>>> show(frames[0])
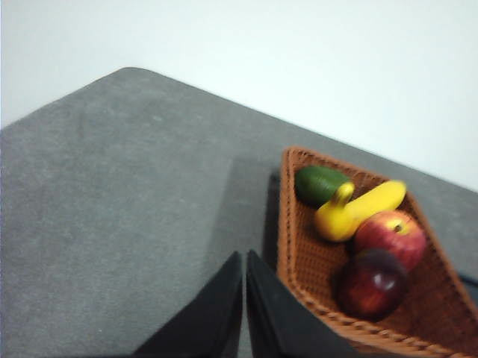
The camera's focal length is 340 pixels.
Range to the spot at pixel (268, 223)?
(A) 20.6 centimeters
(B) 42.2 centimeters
B
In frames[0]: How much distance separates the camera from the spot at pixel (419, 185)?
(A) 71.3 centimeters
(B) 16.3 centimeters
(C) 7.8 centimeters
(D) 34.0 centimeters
A
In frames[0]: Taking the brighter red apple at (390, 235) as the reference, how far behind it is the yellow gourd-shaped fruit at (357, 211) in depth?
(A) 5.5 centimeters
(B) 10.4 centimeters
A
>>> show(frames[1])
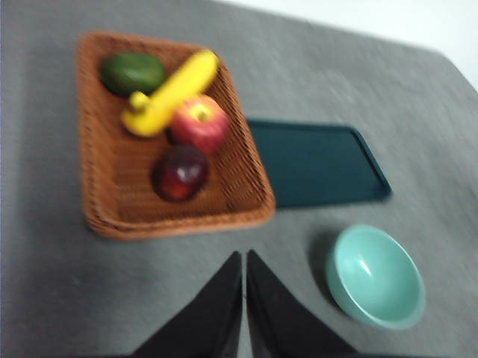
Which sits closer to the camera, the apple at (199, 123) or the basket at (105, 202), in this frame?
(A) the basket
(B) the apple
A
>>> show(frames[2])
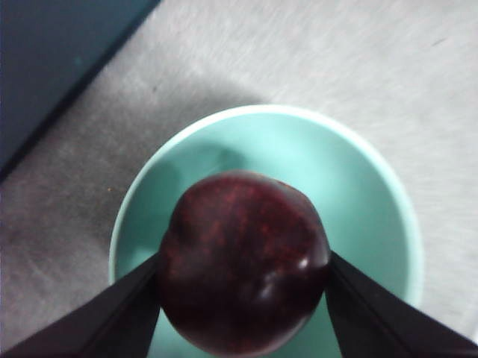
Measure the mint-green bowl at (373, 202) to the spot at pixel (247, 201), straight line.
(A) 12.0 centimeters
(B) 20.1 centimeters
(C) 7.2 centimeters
C
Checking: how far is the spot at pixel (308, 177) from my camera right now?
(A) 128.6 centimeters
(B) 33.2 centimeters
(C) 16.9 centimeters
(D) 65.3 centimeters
C
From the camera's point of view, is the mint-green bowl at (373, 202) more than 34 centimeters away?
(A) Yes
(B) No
B
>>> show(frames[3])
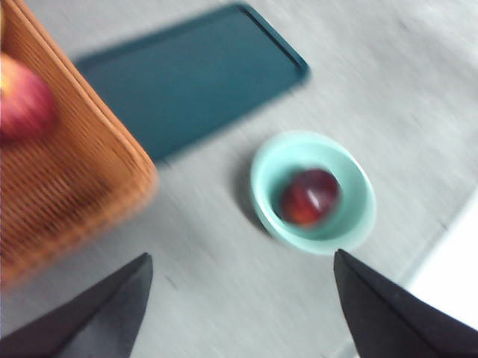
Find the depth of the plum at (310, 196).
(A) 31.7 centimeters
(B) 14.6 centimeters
A
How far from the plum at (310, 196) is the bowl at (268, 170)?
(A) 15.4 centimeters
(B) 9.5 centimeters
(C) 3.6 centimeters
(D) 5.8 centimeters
D
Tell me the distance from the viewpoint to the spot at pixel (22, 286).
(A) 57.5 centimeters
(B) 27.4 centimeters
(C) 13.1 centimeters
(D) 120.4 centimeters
B
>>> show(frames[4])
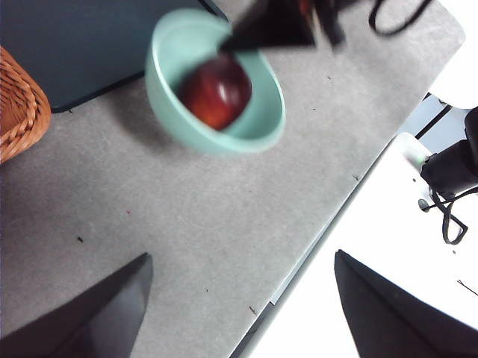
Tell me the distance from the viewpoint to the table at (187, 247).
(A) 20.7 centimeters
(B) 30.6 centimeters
B
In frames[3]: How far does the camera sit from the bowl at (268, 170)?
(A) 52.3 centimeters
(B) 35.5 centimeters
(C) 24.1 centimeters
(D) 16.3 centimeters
B
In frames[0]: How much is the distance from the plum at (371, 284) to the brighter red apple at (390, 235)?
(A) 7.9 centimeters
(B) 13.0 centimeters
A
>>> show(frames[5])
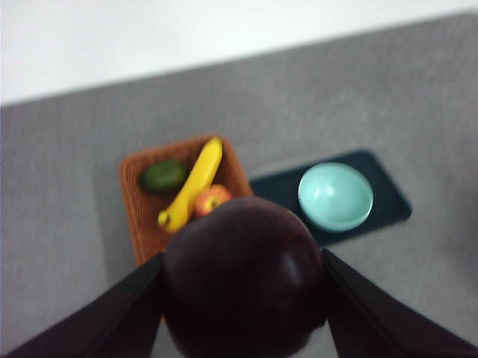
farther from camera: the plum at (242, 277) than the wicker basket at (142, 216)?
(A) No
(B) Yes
A
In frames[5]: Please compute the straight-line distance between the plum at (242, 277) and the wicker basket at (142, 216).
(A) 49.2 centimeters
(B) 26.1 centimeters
A
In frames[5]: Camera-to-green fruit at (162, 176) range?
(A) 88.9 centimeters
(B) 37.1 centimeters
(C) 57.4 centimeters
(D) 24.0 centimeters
C
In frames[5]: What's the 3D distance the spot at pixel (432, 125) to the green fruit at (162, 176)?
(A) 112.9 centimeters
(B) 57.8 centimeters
B
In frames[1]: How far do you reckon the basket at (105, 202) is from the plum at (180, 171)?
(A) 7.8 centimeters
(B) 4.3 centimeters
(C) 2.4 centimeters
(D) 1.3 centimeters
A
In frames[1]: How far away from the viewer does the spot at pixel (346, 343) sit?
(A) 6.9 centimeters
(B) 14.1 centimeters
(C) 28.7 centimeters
A
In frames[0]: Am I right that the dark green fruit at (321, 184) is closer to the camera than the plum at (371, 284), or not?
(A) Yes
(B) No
B
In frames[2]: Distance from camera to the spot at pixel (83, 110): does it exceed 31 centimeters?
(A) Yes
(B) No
B
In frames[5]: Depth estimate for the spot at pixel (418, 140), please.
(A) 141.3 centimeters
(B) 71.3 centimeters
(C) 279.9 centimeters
B
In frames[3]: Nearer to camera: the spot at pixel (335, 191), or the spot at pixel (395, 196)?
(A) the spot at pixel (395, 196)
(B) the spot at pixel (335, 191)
B
